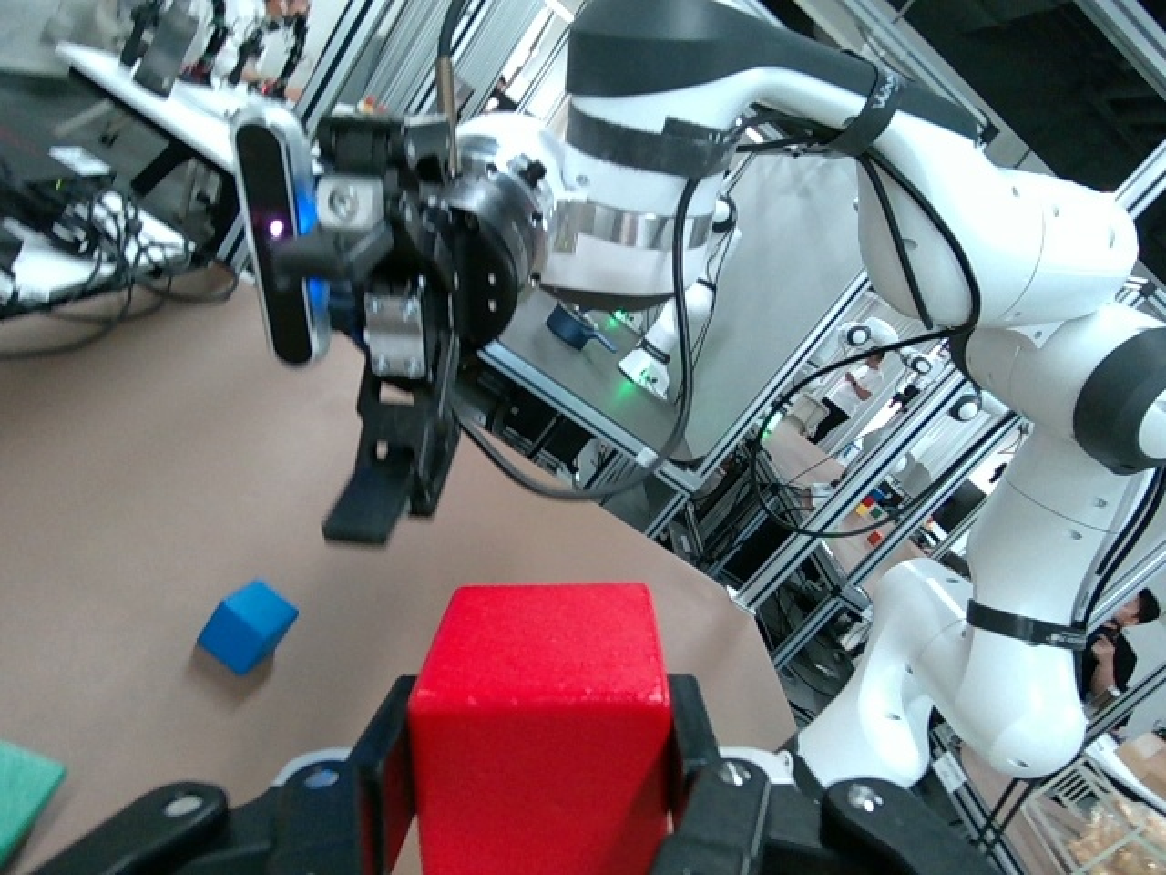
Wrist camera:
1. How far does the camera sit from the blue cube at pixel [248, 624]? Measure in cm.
53.6 cm
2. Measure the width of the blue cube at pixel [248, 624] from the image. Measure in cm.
5.2 cm
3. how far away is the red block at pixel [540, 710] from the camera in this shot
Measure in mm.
131 mm
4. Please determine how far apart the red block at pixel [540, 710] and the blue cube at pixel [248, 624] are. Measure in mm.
485 mm
